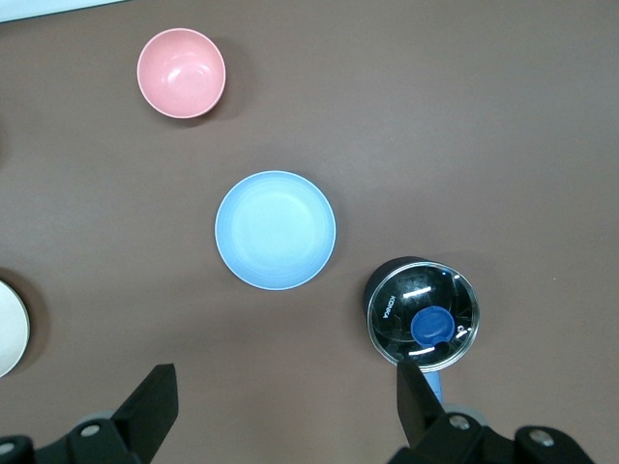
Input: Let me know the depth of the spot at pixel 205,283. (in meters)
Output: approximately 0.65 meters
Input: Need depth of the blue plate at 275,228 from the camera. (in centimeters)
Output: approximately 64 centimeters
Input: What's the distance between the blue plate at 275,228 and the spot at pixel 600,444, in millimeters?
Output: approximately 706 millimeters
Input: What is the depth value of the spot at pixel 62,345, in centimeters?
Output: approximately 66 centimeters
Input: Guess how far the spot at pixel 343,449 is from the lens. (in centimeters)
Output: approximately 68 centimeters
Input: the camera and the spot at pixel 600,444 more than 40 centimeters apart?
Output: yes
